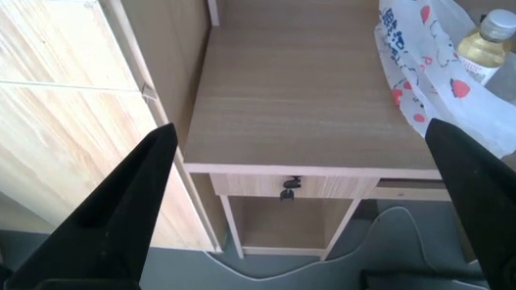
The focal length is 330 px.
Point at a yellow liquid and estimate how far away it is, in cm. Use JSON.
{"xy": [484, 52], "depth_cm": 39.6}
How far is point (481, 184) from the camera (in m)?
0.094
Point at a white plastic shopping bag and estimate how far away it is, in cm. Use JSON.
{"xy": [497, 112], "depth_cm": 38.9}
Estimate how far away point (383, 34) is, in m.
0.520
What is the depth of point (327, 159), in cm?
44.8
